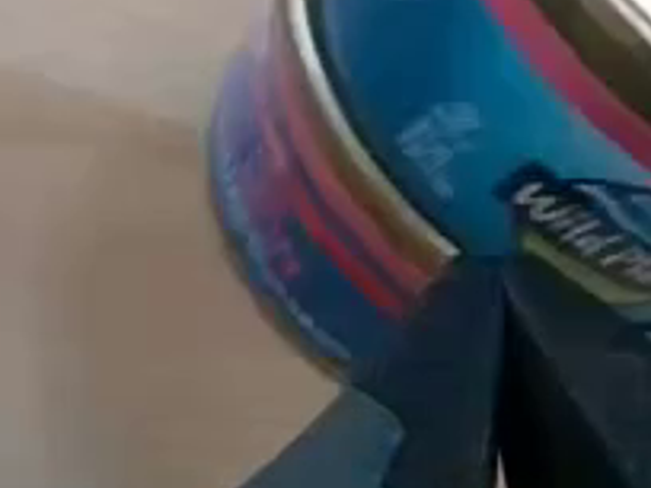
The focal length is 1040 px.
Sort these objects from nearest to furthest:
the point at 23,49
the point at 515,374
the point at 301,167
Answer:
the point at 515,374, the point at 301,167, the point at 23,49

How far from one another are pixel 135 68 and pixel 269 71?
0.040 meters

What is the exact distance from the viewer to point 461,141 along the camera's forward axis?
0.107 meters

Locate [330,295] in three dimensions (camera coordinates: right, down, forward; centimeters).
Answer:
(0.1, 0.6, 13.9)

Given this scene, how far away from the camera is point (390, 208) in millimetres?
119

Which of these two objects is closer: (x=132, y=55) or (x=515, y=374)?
(x=515, y=374)

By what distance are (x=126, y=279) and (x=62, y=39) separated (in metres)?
0.041

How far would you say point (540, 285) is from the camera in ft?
0.313

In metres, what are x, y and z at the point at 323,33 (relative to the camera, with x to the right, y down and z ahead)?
(0.000, -0.025, 0.120)

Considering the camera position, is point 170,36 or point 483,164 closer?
point 483,164

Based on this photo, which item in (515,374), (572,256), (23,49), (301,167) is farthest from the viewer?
(23,49)

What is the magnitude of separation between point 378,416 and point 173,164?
0.326 feet

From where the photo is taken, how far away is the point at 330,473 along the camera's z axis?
0.063m

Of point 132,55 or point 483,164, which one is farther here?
point 132,55

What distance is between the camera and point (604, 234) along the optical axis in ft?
0.344

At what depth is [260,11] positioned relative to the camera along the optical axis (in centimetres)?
18.6

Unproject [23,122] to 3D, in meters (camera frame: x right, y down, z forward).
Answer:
(-0.044, -0.018, 0.155)

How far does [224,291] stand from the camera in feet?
0.516

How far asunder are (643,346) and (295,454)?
3.1cm

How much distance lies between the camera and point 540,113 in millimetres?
99

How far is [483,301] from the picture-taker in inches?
3.62

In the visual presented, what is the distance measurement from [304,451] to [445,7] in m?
0.053
